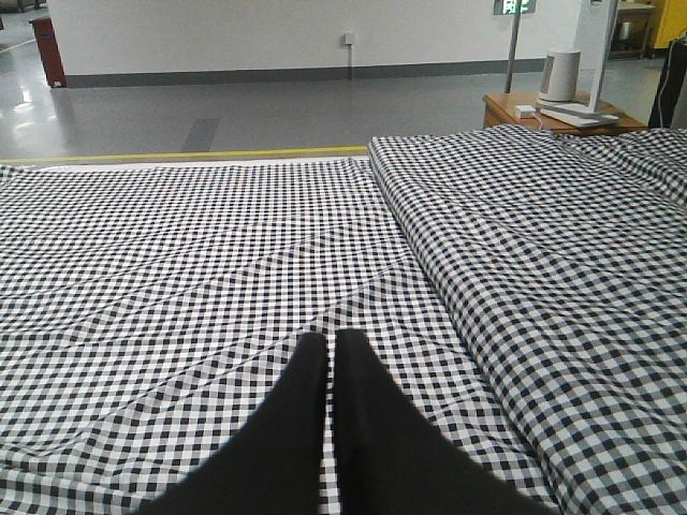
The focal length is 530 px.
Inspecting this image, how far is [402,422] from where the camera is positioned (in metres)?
0.080

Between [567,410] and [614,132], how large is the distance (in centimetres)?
140.6

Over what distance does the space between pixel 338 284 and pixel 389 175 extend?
1.299 ft

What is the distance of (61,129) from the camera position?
3812 millimetres

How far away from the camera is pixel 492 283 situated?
2.618 ft

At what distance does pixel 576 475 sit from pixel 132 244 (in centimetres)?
90.5

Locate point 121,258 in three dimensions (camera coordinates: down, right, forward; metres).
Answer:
(0.043, -0.418, 1.059)

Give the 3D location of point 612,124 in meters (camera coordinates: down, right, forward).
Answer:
(-0.363, 0.912, 1.739)

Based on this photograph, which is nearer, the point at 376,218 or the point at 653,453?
the point at 653,453

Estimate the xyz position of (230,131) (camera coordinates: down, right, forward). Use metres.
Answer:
(-0.710, -0.689, 3.590)

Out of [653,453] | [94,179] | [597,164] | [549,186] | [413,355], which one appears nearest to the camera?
[653,453]

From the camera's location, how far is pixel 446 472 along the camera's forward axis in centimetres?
6.6

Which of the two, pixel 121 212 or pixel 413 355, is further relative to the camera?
pixel 121 212

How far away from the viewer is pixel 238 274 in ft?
3.253

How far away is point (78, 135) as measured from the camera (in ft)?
12.004

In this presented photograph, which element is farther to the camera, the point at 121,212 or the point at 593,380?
the point at 121,212

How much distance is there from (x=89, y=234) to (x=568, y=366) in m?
0.974

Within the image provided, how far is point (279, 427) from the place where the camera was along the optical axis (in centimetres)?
7.8

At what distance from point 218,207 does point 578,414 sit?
90.7cm

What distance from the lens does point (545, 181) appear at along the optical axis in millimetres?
1120

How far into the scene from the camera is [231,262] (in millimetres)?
1033

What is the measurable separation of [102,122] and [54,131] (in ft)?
1.062

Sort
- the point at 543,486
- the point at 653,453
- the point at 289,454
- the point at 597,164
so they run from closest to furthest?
the point at 289,454, the point at 653,453, the point at 543,486, the point at 597,164
